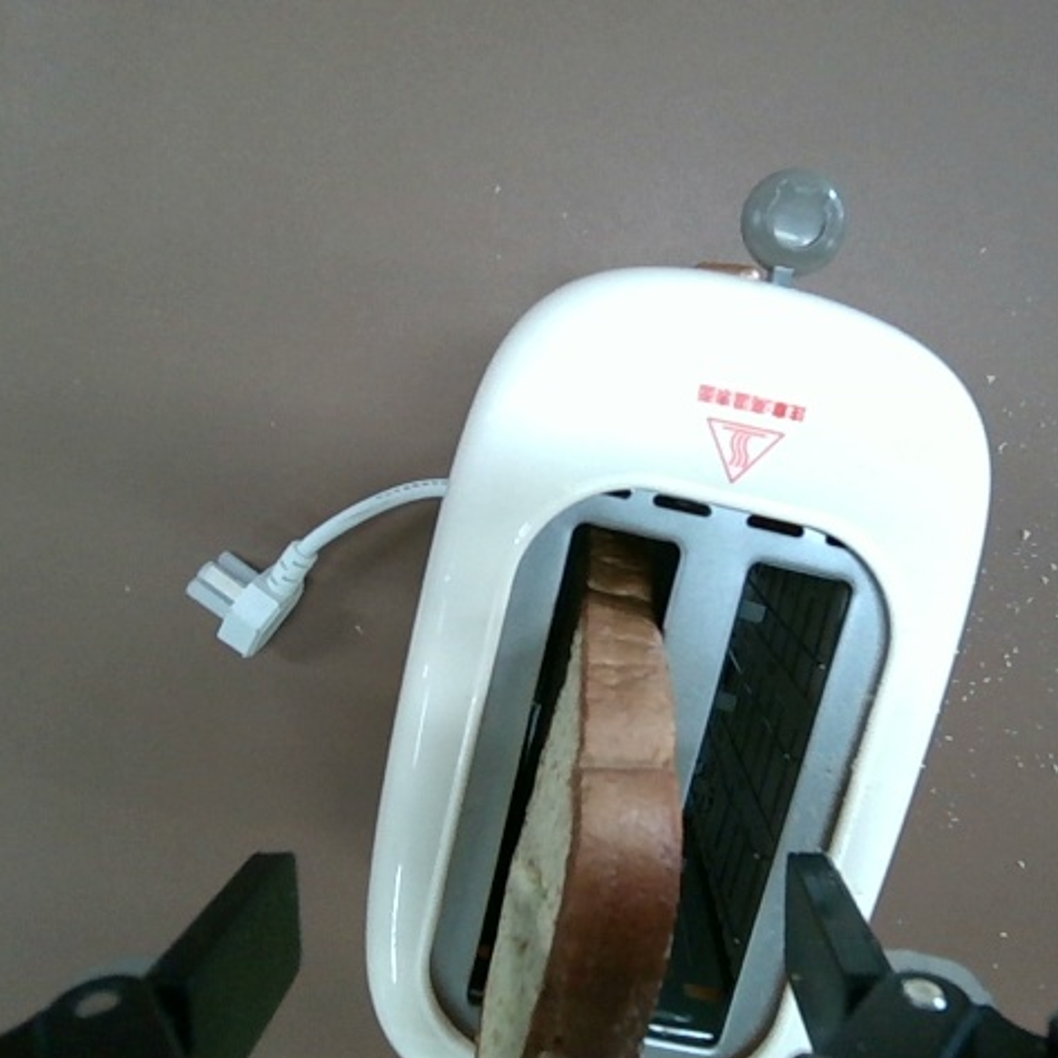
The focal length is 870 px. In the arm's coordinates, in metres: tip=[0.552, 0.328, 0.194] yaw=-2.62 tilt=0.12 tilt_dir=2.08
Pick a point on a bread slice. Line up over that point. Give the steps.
Bread slice: at (593, 884)
Spot straight below the gripper: (543, 873)
Gap right in the picture: about 0.010 m
Gap up in the picture: about 0.016 m
Picture right, in the arm's axes = (cos(yaw), sin(yaw)) = (cos(-2.62), sin(-2.62)) = (-0.867, -0.498)
Picture up, in the arm's axes = (-sin(yaw), cos(yaw)) = (0.498, -0.867)
Move = gap right * picture right + gap up * picture up = 0.010 * (-0.867, -0.498) + 0.016 * (0.498, -0.867) = (-0.001, -0.019) m
New position = tip + move = (0.552, 0.328) + (-0.001, -0.019) = (0.551, 0.309) m
Length of the move = sqrt((-0.001)^2 + (-0.019)^2) = 0.019 m
Lined up to begin with (within 0.02 m)? 0.019 < 0.02, so yes
